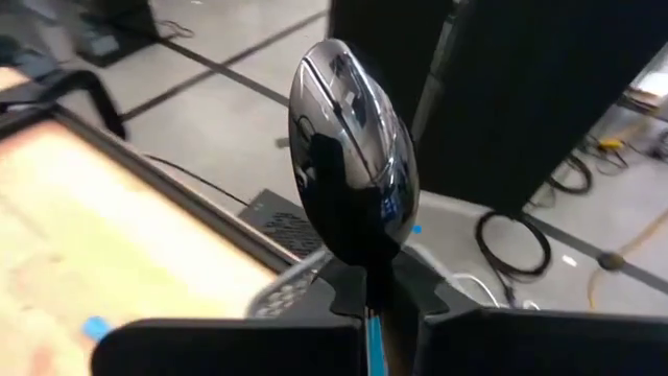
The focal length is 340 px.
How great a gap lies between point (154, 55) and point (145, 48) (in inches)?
4.54

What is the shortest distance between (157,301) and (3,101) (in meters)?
0.399

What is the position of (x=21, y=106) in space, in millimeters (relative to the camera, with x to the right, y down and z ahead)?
(-451, -120, 478)

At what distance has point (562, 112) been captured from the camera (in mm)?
1090

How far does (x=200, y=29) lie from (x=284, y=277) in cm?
264.1

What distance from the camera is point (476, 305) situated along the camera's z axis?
0.203ft

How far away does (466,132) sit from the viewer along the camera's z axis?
1.238 m

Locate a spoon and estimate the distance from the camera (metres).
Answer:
(350, 147), 0.083 metres

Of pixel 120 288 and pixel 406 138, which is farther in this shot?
pixel 120 288

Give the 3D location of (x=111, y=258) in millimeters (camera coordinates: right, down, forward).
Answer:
(-245, 74, 363)

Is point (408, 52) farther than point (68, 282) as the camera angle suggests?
Yes

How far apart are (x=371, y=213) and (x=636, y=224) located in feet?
6.515

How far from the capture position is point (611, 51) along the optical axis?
925 mm

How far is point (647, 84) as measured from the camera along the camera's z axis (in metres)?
1.850

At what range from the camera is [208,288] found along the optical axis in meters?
0.351

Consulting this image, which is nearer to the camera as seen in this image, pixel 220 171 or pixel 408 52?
pixel 408 52

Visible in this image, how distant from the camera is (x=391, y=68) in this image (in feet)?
3.992

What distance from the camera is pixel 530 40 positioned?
95.2 cm
